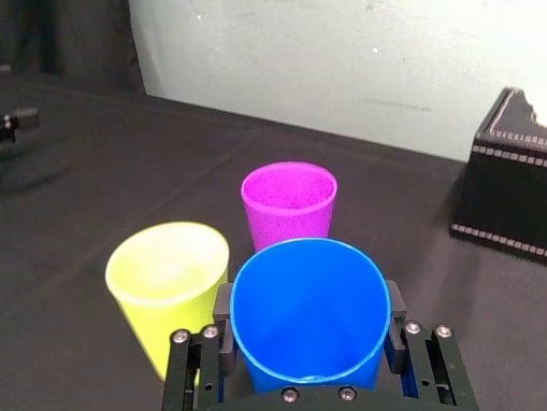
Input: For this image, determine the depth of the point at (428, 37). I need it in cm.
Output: 67 cm
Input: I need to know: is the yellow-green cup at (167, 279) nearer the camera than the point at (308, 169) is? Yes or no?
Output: yes
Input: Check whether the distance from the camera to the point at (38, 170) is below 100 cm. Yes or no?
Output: yes
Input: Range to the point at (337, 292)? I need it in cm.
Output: 19 cm
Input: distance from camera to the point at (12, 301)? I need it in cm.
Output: 32 cm
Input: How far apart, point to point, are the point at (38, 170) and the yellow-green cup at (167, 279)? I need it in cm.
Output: 33 cm
